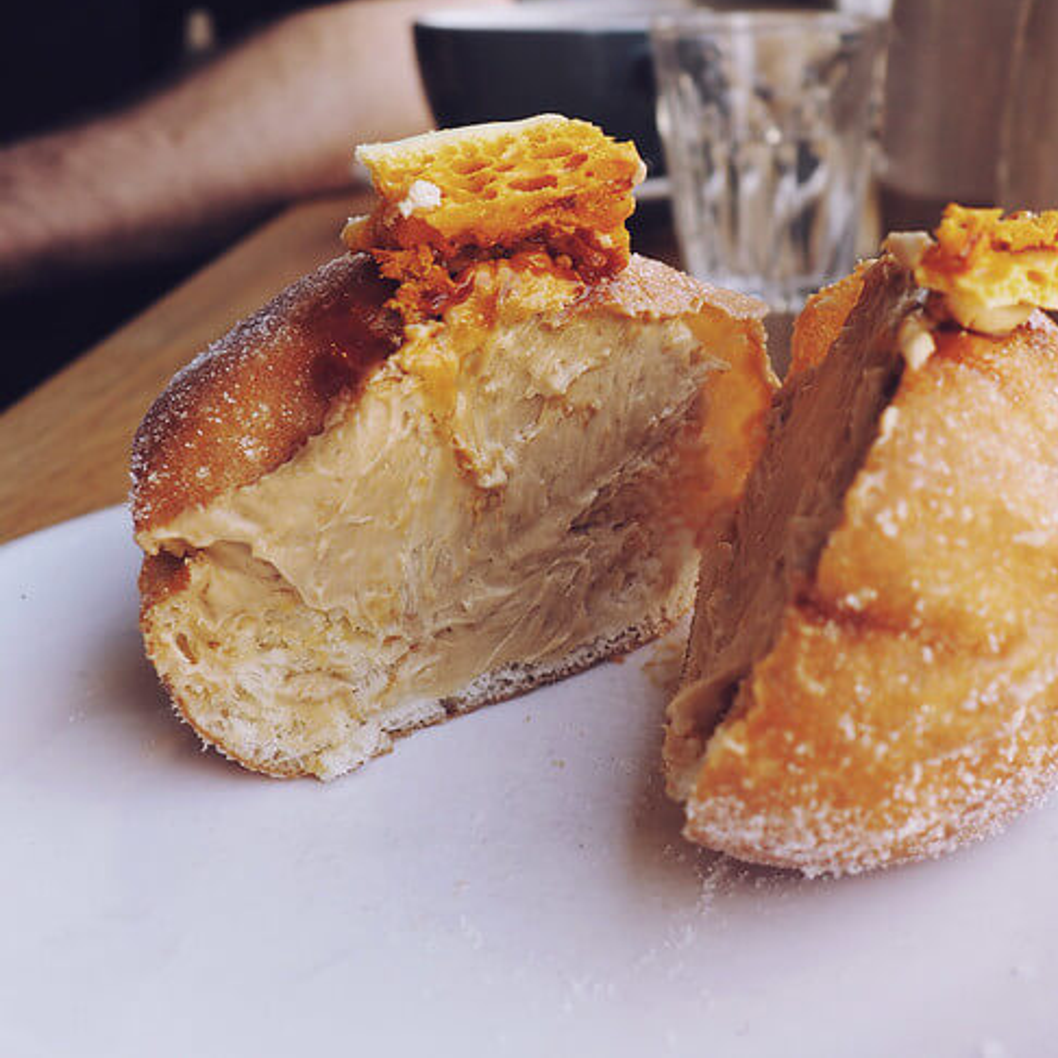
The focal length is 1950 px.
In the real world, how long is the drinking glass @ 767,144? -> about 7.8 cm
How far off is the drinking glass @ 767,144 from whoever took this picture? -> about 51.7 cm
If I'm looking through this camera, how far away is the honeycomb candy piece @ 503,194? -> about 29.9 cm
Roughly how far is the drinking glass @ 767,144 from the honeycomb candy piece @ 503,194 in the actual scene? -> about 22.7 cm
